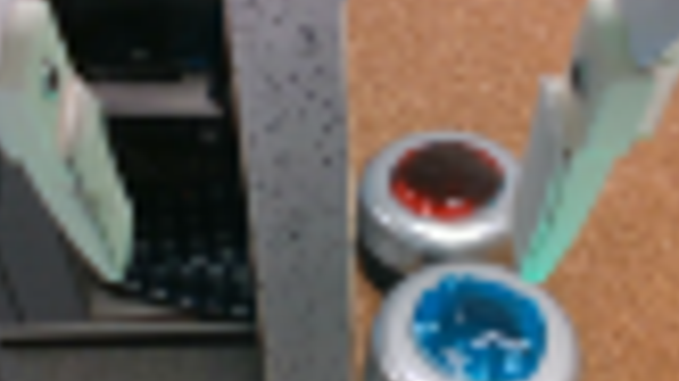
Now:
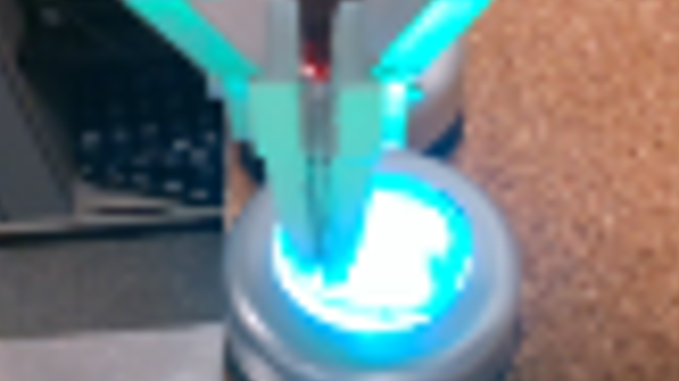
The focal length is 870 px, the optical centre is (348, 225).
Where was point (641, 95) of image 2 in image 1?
[659, 240]
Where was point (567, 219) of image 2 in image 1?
[606, 327]
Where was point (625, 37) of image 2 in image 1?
[646, 196]
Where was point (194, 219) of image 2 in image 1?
[205, 332]
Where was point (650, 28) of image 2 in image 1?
[664, 191]
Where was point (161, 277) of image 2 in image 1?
out of view
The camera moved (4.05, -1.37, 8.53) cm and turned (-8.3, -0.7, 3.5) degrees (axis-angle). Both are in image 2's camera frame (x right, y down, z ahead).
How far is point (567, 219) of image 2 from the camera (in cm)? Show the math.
Match in image 1: (606, 327)
Lens distortion: small
With the camera's turn undone = (606, 327) rotated by (8.3, 0.7, -3.5) degrees = (618, 184)
Parallax in x = 618 - 567 = 51 px
Pixels from centre = 618 - 348 = 270 px
Depth = (focal length * move right - pixels from centre * move ahead) / parallax = (870 * 4.05 - 270 * 8.53) / 51 = (3523.5 - 2303.1) / 51 = 1220.4 / 51 = 23.9 cm
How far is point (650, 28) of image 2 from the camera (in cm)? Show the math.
Match in image 1: (664, 191)
Lens distortion: small
With the camera's turn undone = (664, 191) rotated by (8.3, 0.7, -3.5) degrees = (675, 43)
Parallax in x = 675 - 650 = 25 px
Pixels from centre = 675 - 348 = 327 px
Depth = (focal length * move right - pixels from centre * move ahead) / parallax = (870 * 4.05 - 327 * 8.53) / 25 = (3523.5 - 2789.31) / 25 = 734.19 / 25 = 29.4 cm
